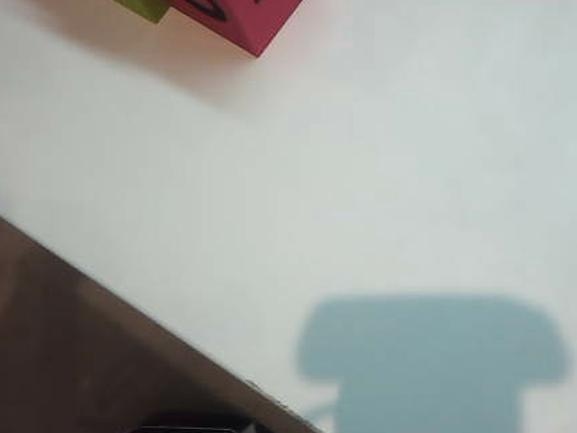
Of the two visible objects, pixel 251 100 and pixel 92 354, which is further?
pixel 92 354

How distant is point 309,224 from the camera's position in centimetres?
22.4

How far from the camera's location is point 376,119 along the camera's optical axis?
0.755 ft

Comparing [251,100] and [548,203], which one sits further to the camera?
[251,100]

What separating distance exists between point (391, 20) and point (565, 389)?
149 mm

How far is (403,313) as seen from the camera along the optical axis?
0.674 feet

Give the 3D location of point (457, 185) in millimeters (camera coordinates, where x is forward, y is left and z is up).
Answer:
(214, -60, 11)

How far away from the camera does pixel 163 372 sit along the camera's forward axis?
1023 mm

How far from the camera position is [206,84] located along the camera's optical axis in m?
0.255

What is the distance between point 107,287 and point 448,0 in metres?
0.172

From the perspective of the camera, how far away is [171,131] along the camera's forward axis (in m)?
0.252

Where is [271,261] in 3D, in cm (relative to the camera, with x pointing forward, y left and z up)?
(22.4, 0.6, -1.6)

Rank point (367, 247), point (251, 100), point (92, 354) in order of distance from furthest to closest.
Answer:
point (92, 354) > point (251, 100) > point (367, 247)

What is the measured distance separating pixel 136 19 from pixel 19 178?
3.33 inches

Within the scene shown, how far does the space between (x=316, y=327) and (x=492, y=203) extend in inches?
2.94

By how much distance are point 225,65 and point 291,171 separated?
0.188 feet

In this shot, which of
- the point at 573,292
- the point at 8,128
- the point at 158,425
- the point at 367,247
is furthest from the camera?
the point at 158,425

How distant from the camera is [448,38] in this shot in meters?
0.233

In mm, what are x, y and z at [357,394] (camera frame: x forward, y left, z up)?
(201, -23, -59)

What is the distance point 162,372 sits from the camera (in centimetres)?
102.4

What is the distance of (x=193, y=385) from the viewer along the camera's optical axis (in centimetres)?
100.2

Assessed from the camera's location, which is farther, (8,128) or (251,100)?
(8,128)

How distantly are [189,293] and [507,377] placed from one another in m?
0.115
